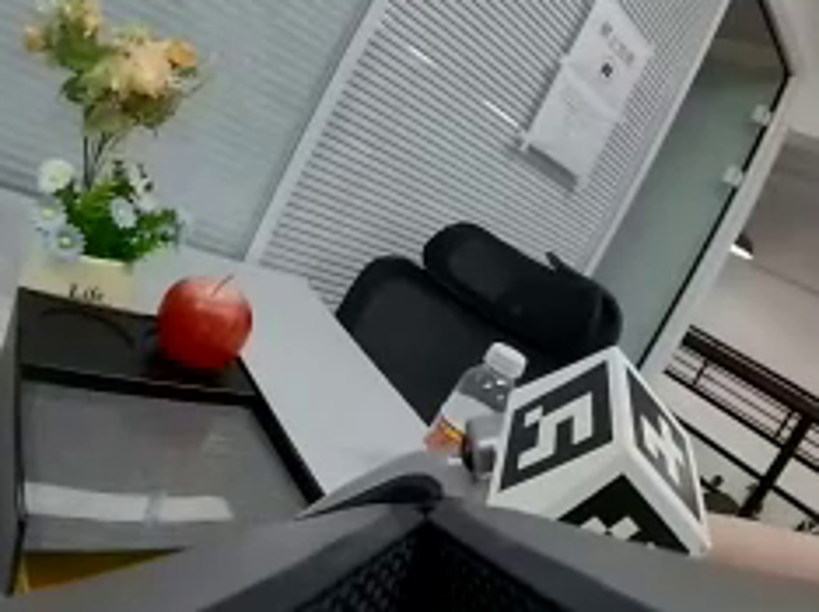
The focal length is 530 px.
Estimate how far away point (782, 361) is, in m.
4.493
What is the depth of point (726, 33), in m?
2.235
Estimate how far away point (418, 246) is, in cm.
130.5
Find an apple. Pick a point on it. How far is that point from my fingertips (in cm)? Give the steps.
Where the fingertips would meet: pixel (462, 479), depth ≈ 11.0 cm
Apple: pixel (208, 319), depth ≈ 41.1 cm
Forward = object depth - fingertip depth = 41.1 - 11.0 = 30.1 cm
Right of the fingertips ≈ -18.6 cm
Down from the fingertips ≈ 1.4 cm
Distance = √(forward² + right² + down²) = √(30.1² + (-18.6)² + 1.4²) = 35.4 cm
